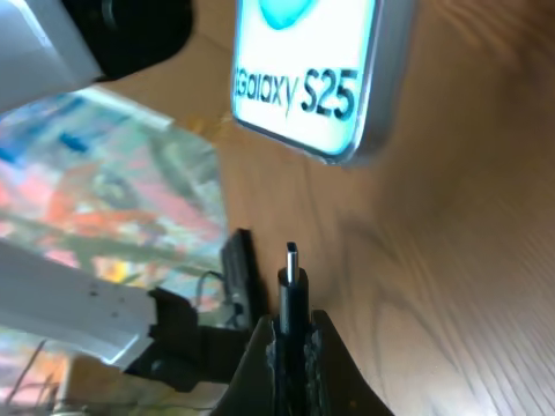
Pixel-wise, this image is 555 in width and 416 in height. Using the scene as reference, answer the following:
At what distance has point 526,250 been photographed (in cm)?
26.3

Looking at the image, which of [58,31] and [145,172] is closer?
[58,31]

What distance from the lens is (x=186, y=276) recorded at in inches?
48.73

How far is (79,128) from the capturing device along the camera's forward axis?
839 mm

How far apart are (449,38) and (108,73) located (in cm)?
33.7

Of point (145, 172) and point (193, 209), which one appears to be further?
point (193, 209)

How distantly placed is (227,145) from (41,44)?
1.992ft

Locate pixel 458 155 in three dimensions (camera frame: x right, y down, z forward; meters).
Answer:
(0.161, -0.047, 0.331)

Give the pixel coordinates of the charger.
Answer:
(288, 277)

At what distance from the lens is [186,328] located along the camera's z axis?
393 mm

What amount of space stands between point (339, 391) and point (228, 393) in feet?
0.060

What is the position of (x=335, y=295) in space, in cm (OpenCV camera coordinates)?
(6.3, 9.4, 40.4)

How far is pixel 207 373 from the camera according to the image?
39.8 centimetres

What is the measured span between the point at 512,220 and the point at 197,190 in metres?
0.836

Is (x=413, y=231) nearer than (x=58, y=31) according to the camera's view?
No

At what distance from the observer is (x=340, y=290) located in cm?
40.1

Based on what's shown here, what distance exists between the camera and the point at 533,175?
0.274 m

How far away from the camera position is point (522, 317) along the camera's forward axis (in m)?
0.252
